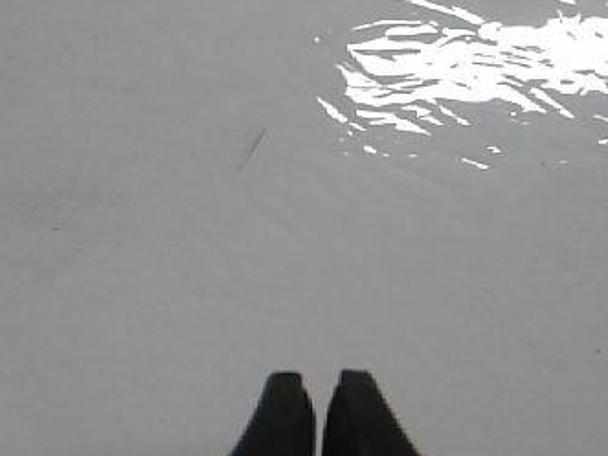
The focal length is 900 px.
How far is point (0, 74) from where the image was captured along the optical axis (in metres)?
0.292

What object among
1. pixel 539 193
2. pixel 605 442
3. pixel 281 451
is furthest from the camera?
pixel 539 193

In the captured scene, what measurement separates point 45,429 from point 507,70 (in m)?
0.179

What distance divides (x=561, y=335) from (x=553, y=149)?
2.33 inches

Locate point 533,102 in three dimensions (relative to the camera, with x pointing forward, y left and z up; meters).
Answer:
(0.290, -0.074, 0.041)

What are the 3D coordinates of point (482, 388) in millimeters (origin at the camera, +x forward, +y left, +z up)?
(260, -51, -46)

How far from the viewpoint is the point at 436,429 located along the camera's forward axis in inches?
10.10

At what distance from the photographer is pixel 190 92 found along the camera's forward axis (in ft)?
0.953

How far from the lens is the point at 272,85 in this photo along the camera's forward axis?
0.291 meters

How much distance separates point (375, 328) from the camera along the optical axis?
0.266 m

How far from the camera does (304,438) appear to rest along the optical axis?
0.096 m

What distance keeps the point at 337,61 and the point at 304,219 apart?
5.6cm

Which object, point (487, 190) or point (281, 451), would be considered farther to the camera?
point (487, 190)

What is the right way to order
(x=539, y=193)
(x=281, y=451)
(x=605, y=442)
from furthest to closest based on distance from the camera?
1. (x=539, y=193)
2. (x=605, y=442)
3. (x=281, y=451)

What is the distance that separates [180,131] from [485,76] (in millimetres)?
100

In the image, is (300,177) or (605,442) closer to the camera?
(605,442)

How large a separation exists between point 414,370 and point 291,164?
7.3cm

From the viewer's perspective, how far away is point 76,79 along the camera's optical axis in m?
0.292

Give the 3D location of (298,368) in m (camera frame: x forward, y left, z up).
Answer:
(0.262, 0.002, -0.040)

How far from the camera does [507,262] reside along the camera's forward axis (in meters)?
0.272

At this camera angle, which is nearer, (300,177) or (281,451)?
(281,451)

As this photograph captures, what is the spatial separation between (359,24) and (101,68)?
0.281 ft

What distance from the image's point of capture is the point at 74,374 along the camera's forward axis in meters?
0.262
